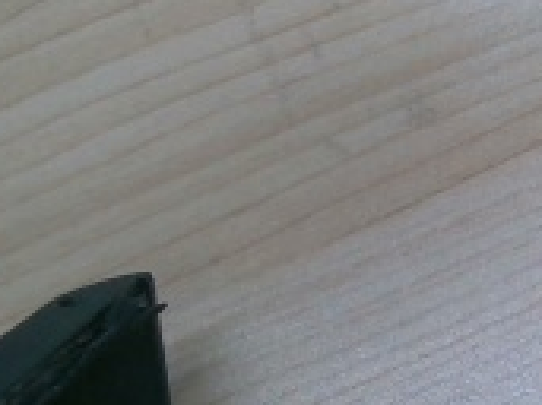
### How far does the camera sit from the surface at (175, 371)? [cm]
10.6

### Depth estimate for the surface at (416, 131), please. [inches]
4.7

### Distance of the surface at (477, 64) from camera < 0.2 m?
Yes

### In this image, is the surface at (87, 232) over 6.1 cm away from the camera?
Yes

